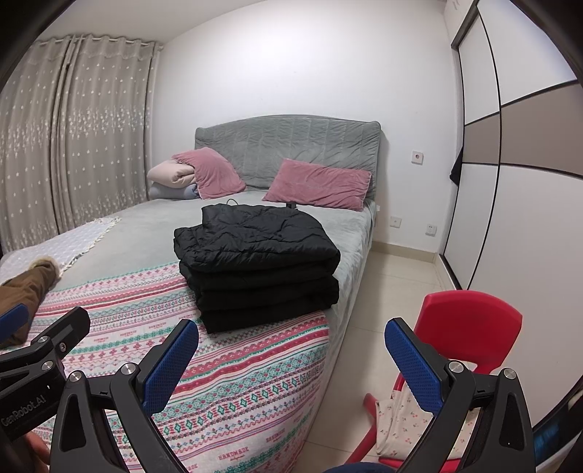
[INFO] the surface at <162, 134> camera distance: 2130 millimeters
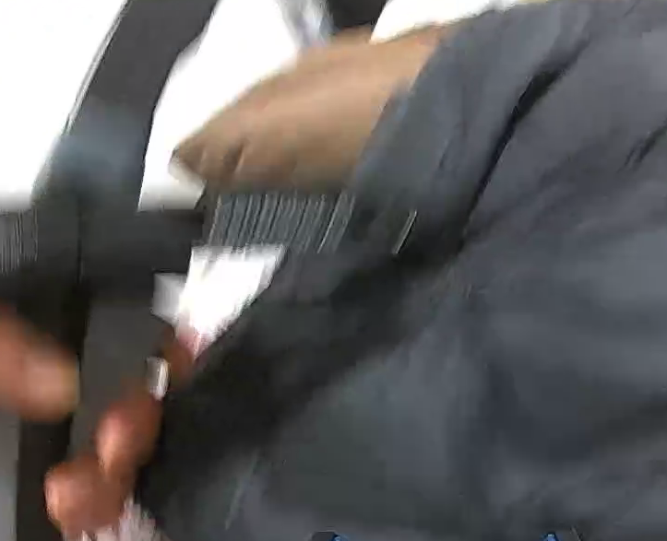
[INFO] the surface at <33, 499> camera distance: 133 millimeters
